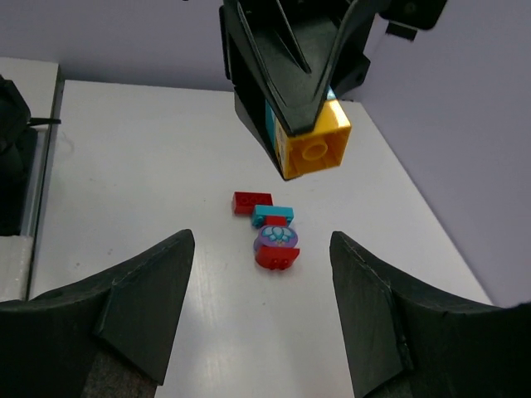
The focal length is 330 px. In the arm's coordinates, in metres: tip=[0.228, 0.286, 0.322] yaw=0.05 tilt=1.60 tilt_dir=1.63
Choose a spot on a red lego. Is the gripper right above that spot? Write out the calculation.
Red lego: pixel (244, 201)
Where the gripper would land: (195, 385)
Gap right in the image ~ 0.035 m
Gap up in the image ~ 0.266 m
Image right, in the arm's axes = (cos(yaw), sin(yaw)) = (cos(0.05), sin(0.05)) = (0.999, 0.050)
Image up, in the arm's axes = (-sin(yaw), cos(yaw)) = (-0.050, 0.999)
Move = gap right * image right + gap up * image up = 0.035 * (0.999, 0.050) + 0.266 * (-0.050, 0.999) = (0.022, 0.267) m
New position = tip + move = (0.228, 0.286) + (0.022, 0.267) = (0.250, 0.553) m
Distance to move = sqrt(0.022**2 + 0.267**2) = 0.268 m
Lined up (within 0.02 m)? 0.268 >= 0.02, so no
